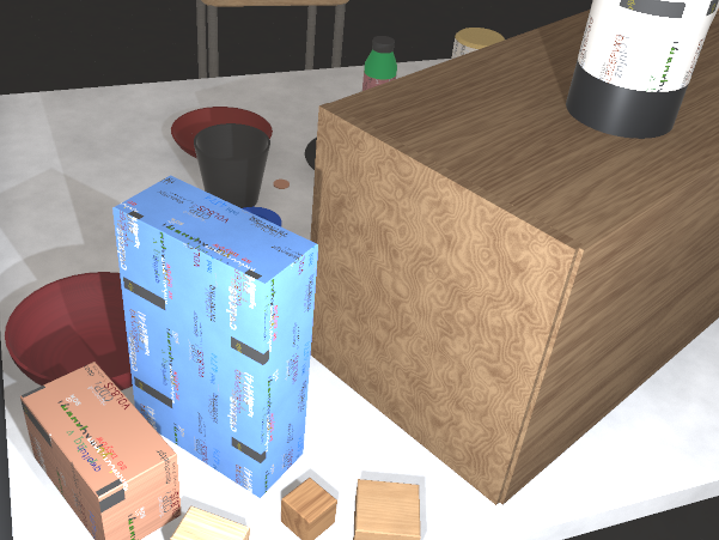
> Could you figure out which of the spot at column 518, row 410 and the spot at column 231, row 88 is farther away?
spot at column 231, row 88
> Could you figure out which of the cube at column 308, row 510 and the spot at column 565, row 448 is farther away?
spot at column 565, row 448
> Could you figure out which of the spot at column 451, row 426 and the box at column 218, row 328 is farther away?
spot at column 451, row 426
> Could you figure out which of the spot at column 629, row 4 and the spot at column 626, row 401 is farther away?
spot at column 626, row 401
> Tell me the distance between the camera and the spot at column 79, row 103. Answer in inches. Leave out the unit.
46.9
